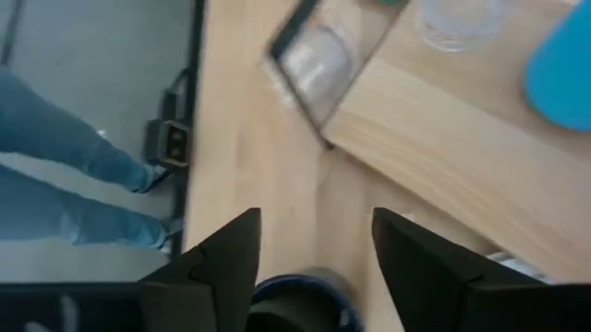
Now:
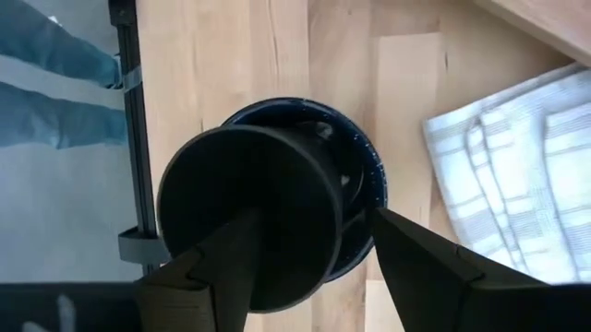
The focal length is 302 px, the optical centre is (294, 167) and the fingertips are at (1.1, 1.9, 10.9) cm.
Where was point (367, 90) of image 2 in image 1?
[359, 253]
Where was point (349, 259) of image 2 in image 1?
out of view
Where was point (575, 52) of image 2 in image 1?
[499, 247]
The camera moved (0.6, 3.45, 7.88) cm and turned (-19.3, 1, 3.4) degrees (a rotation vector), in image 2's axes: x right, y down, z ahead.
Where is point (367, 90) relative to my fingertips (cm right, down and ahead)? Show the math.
Match in image 1: (359, 253)
Lens distortion: small
Without the rotation = (359, 253) rotated by (19.3, -1, -3.4) degrees = (353, 145)
Disparity in y = 145 − 90 = 55 px
Pixels from centre = 145 − 167 = -22 px
Depth = (focal length × move down − pixels from centre × move ahead) / disparity = (302 × 3.45 − (-22) × 7.88) / 55 = (1041.9 − (-173.36)) / 55 = 1215.26 / 55 = 22.1 cm
Right of the camera = (x − centre x) × depth / focal length = (367 − 294) × 22.1 / 302 = 5.3 cm
Down from the camera = (y − centre y) × depth / focal length = (90 − 167) × 22.1 / 302 = -5.6 cm
Offset = (right, down, depth) − fingertips = (5.3, -5.6, 22.1) − (1.1, 1.9, 10.9) = (4.2, -7.5, 11.2) cm
Between the fingers? no
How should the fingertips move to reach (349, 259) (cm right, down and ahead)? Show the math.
Match in image 1: out of view, so can't triangulate
Estimated depth ≈ 14.8 cm
Right of the camera = (x − centre x) × depth / focal length = (349 − 294) × 14.8 / 302 = 2.7 cm
Down from the camera = (y − centre y) × depth / focal length = (259 − 167) × 14.8 / 302 = 4.5 cm
Offset = (right, down, depth) − fingertips = (2.7, 4.5, 14.8) − (1.1, 1.9, 10.9) = (1.6, 2.6, 3.9) cm
Between the fingers? no
